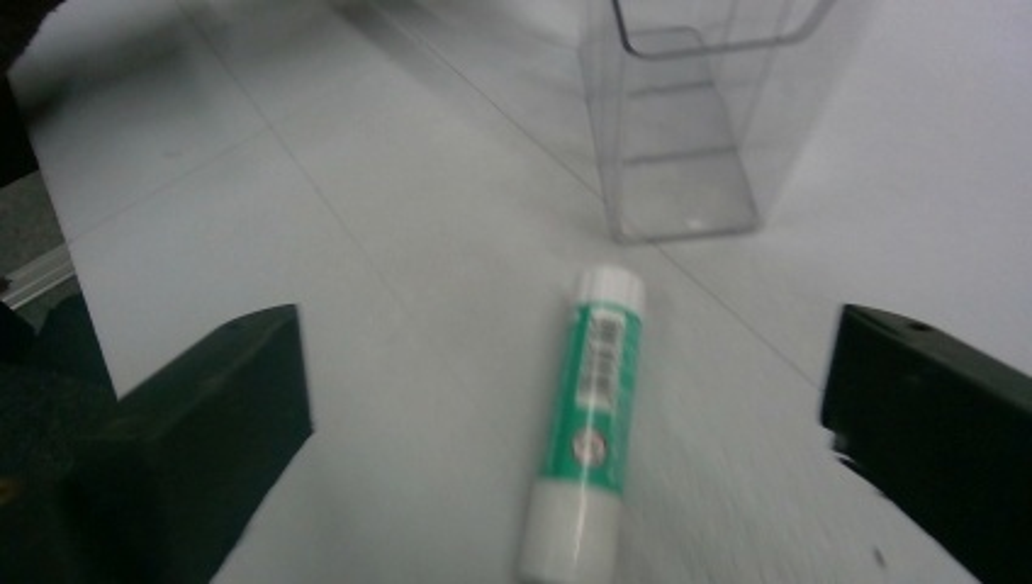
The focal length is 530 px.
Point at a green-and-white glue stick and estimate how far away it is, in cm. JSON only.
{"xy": [568, 556], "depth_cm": 13.6}
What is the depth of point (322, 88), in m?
0.28
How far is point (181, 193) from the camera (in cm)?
25.1
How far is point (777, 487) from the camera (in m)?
0.16
